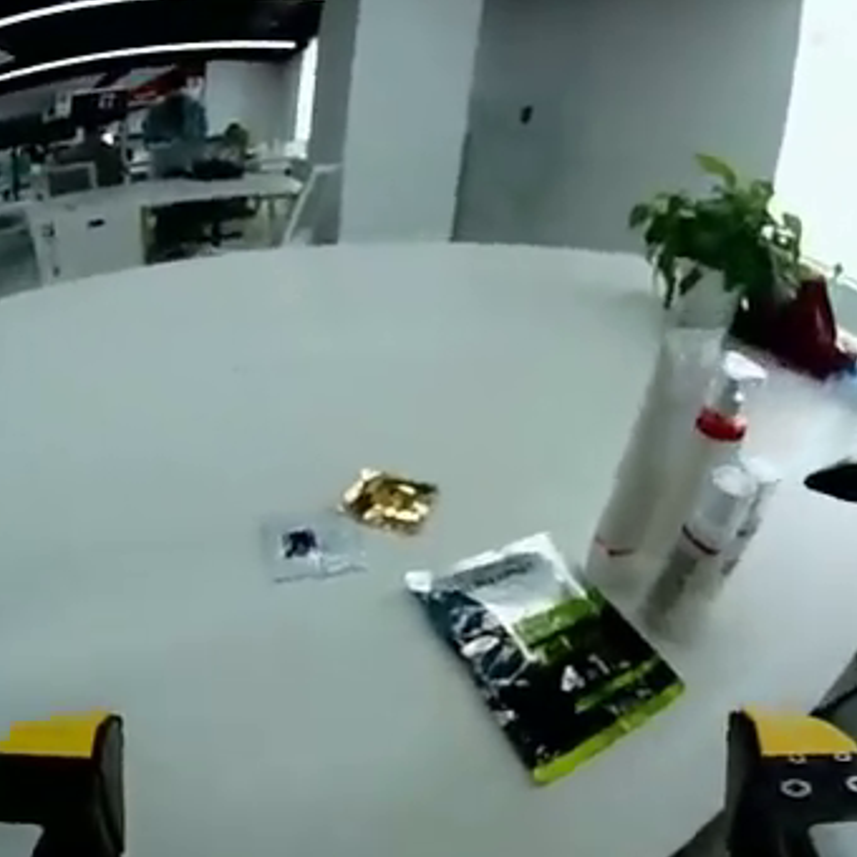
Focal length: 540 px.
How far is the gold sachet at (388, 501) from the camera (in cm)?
42.7
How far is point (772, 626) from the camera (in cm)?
33.2
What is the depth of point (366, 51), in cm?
207.9
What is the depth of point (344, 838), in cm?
20.8
